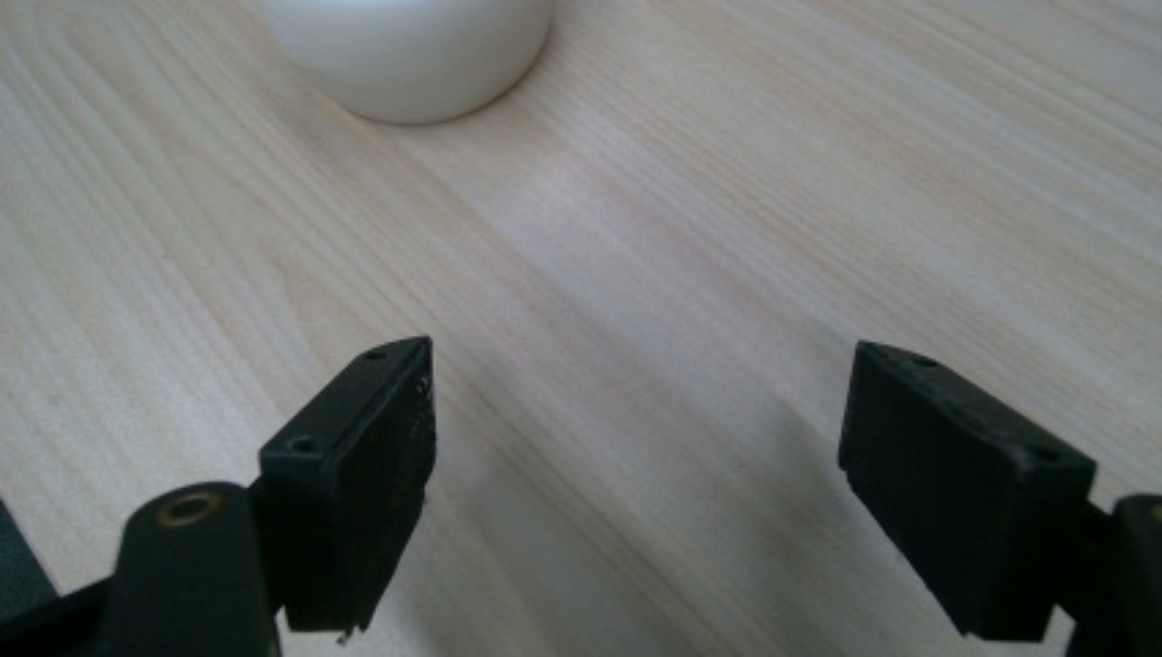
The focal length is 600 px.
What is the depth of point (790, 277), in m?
0.12
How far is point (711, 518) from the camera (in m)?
0.11
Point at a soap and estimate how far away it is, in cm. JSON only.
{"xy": [412, 47], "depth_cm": 11.8}
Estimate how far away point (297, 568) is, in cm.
6.5
